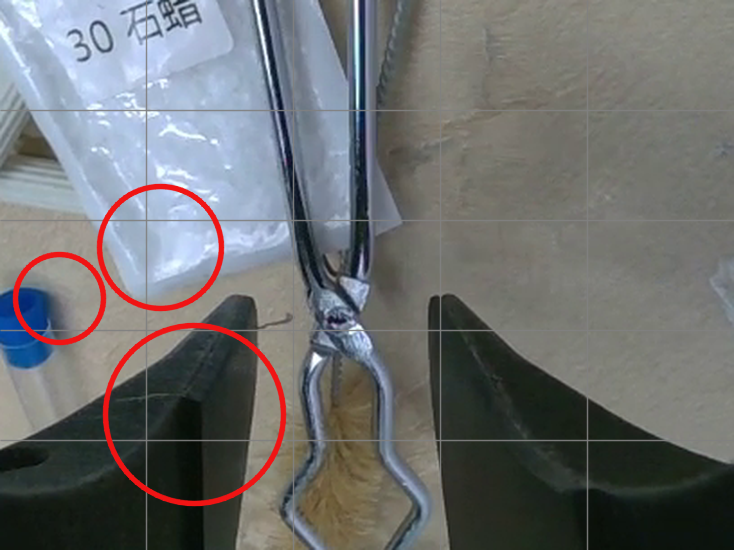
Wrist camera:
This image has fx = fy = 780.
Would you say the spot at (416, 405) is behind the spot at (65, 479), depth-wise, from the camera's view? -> yes
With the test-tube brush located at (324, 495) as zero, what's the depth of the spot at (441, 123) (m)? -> -0.042
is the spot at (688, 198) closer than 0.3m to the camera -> yes
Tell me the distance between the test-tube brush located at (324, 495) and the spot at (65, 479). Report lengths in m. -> 0.131
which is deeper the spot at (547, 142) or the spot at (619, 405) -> spot at (619, 405)
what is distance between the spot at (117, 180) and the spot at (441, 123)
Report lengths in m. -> 0.062
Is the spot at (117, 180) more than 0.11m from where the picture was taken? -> yes
